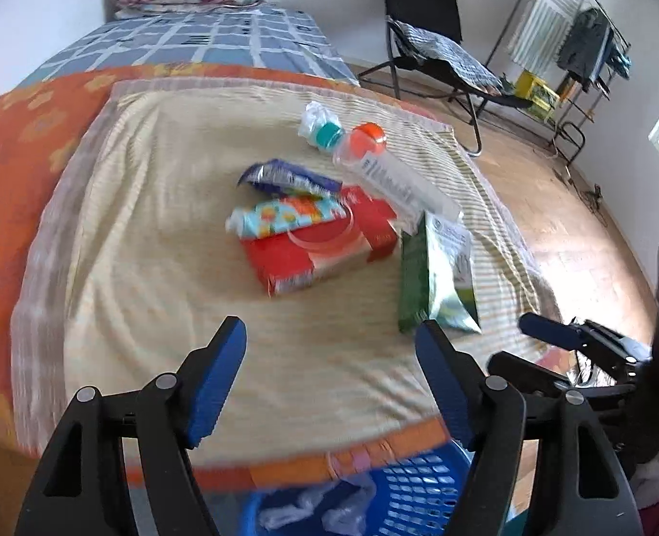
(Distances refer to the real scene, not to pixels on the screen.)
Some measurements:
distance from the point at (266, 232) to the point at (301, 235) is roughly 32 mm
Straight-line distance, the point at (409, 72) to the point at (214, 331): 2072 mm.
The estimated distance from the point at (545, 263) to the point at (105, 286) is 1316 mm.
The camera sees the point at (105, 286) at a depth of 181 mm.
The range from the camera to the point at (545, 263) is 973 mm.
The depth at the point at (301, 235) is 239 mm.
The camera is separated from the point at (214, 331) by 201 mm.
